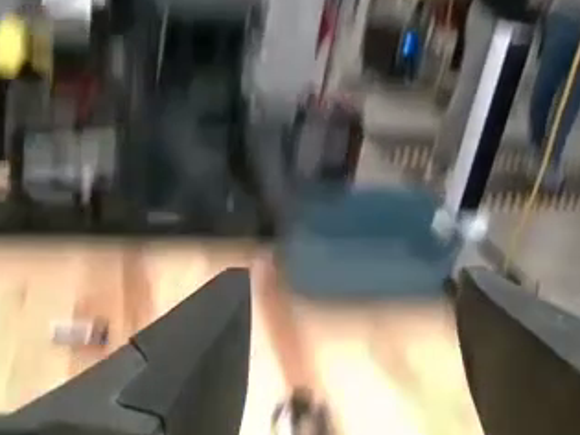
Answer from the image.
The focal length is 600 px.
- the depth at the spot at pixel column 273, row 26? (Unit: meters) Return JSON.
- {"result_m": 2.268}
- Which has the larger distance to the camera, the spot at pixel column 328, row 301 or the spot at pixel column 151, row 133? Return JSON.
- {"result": "spot at pixel column 328, row 301"}
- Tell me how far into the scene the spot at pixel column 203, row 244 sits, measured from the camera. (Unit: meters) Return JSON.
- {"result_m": 0.698}
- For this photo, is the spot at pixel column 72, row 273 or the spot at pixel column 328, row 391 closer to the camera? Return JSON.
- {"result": "spot at pixel column 328, row 391"}
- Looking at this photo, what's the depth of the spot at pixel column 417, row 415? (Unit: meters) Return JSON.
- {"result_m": 0.508}
